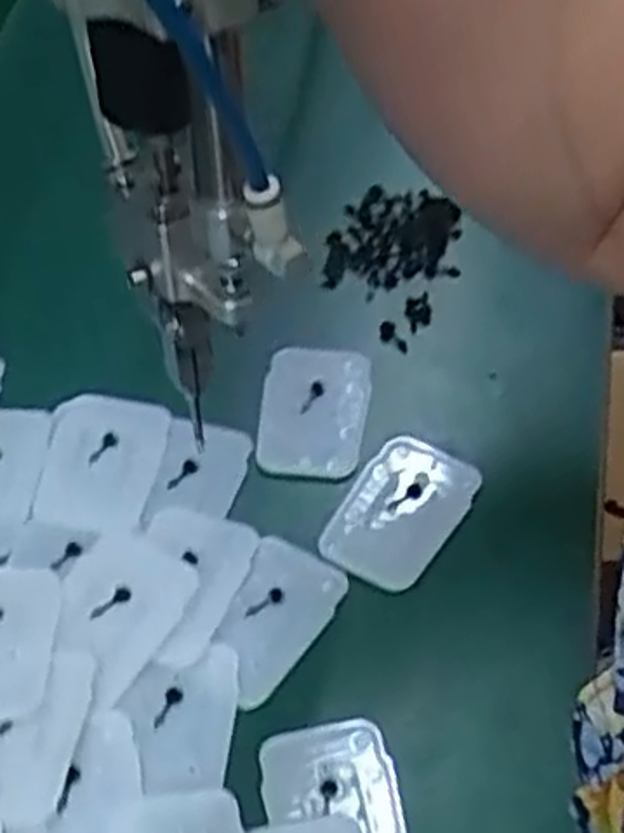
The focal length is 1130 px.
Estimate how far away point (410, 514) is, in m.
0.464
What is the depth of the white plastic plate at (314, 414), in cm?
49.6
